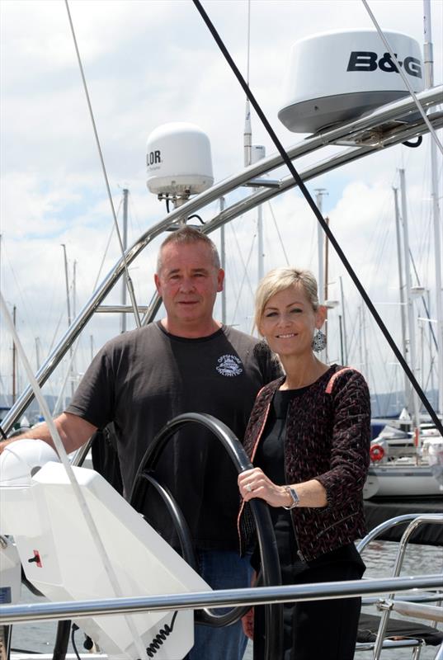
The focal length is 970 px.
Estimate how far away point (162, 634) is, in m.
2.248
